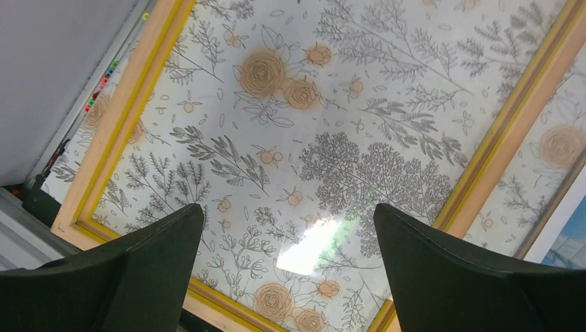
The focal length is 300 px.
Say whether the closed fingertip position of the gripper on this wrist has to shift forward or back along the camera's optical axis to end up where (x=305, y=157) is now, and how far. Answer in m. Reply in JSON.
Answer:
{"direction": "forward", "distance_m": 0.130}

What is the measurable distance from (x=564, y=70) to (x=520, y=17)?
0.059 metres

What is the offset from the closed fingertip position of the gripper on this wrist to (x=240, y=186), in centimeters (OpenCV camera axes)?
(-4.9, -0.2, 13.6)

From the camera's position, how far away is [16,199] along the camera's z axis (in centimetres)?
31.6

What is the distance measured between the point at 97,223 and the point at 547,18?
45.9cm

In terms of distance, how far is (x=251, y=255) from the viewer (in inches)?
11.40

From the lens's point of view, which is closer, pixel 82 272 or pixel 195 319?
pixel 82 272

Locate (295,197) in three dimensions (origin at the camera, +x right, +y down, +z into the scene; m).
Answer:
(0.001, 0.027, 0.283)

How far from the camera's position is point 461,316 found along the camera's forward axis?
0.074 metres

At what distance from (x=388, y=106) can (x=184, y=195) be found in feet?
0.695

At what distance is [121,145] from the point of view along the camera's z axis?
0.286m

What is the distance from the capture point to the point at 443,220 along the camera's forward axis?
0.877 ft

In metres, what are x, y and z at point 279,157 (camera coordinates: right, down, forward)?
(-0.014, -0.011, 0.281)

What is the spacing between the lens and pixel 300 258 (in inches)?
11.27

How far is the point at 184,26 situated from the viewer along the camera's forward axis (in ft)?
0.914

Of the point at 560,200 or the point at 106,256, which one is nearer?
the point at 106,256

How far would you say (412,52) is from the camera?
266 mm

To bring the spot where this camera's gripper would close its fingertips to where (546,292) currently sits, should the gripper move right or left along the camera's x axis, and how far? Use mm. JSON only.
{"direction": "right", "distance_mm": 45}

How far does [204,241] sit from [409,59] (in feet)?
0.845

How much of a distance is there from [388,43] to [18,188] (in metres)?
0.416

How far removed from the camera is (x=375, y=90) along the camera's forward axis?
0.888 ft

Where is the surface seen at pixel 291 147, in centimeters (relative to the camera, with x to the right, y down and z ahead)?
(-0.2, -2.0, 28.0)

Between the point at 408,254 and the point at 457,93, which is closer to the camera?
the point at 408,254

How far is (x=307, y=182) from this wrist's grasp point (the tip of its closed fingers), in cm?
13.2

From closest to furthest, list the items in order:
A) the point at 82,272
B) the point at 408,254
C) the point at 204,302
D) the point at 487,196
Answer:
the point at 82,272 < the point at 408,254 < the point at 487,196 < the point at 204,302

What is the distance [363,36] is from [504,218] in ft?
0.695

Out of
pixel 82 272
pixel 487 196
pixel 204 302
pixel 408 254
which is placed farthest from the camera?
pixel 204 302
